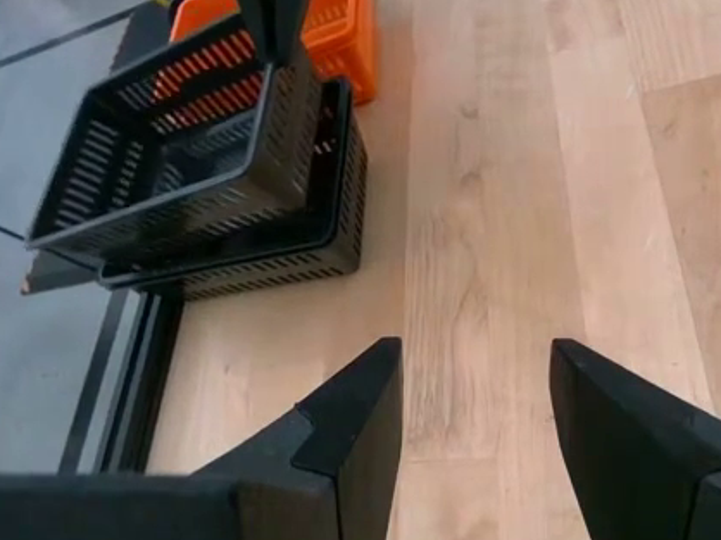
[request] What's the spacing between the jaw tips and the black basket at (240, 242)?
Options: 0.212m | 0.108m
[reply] 0.212m
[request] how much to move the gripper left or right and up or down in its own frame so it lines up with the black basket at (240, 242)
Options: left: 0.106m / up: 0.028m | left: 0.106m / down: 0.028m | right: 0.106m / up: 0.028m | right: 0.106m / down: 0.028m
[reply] left: 0.106m / down: 0.028m
